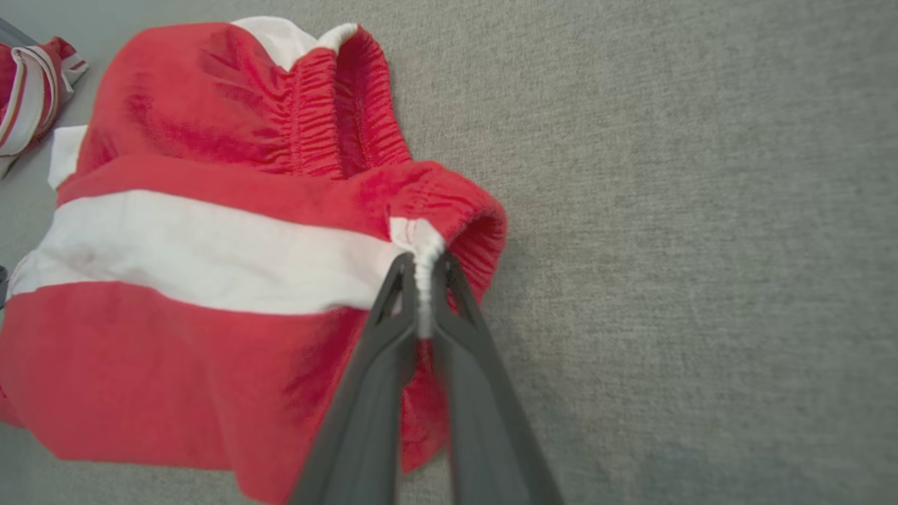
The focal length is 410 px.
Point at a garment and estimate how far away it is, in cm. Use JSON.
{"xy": [248, 197], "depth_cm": 12.6}
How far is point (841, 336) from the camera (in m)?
0.09
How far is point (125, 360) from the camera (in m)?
0.14
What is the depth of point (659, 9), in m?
0.14
